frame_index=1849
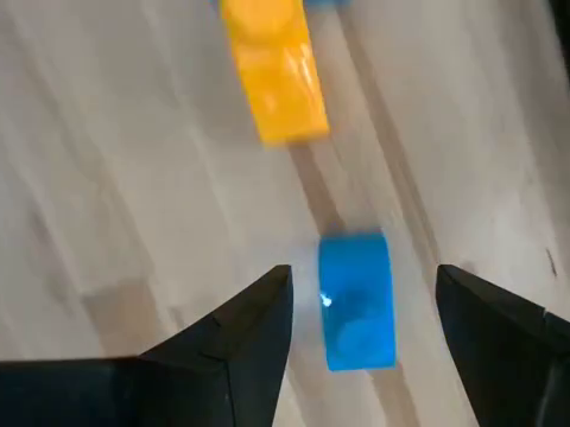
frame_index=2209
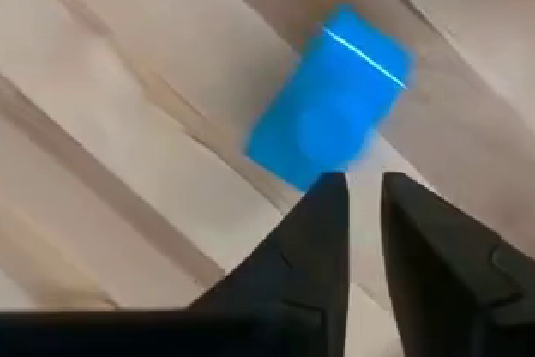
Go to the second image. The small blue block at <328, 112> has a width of 1.3 inches.
